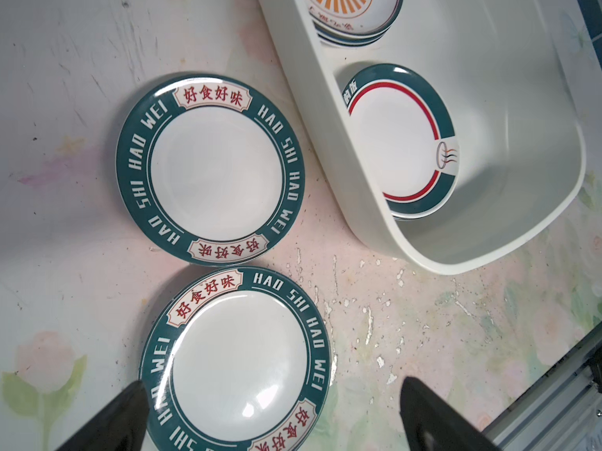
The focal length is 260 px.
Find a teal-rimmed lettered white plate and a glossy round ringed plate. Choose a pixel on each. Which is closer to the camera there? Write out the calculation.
Teal-rimmed lettered white plate: pixel (404, 130), depth ~ 33.3 cm
Glossy round ringed plate: pixel (234, 365), depth ~ 25.7 cm
Depths: 25.7 < 33.3
Answer: glossy round ringed plate
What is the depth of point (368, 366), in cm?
30.2
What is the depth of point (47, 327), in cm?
22.0
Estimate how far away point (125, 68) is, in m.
0.258
